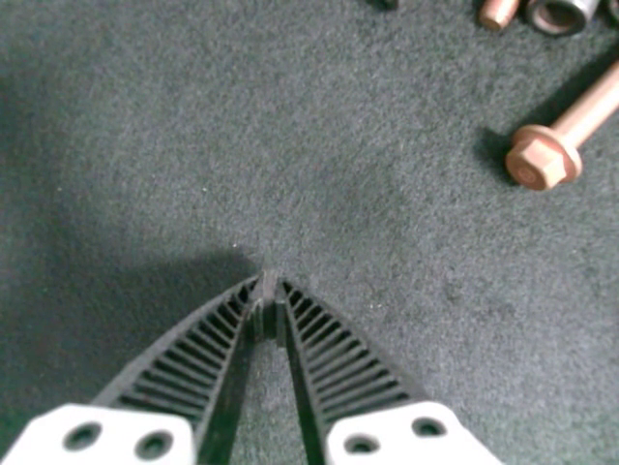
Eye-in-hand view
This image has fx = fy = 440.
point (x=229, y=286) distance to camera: 13.9cm
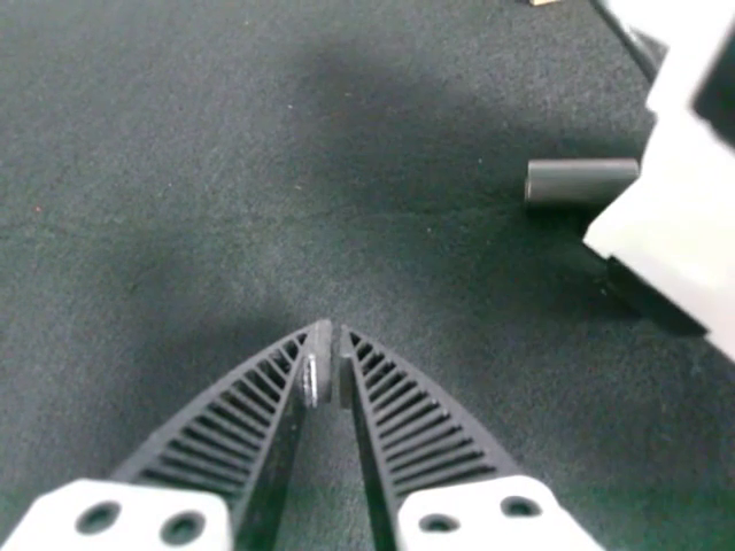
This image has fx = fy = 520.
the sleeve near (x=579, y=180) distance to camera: 17.1cm
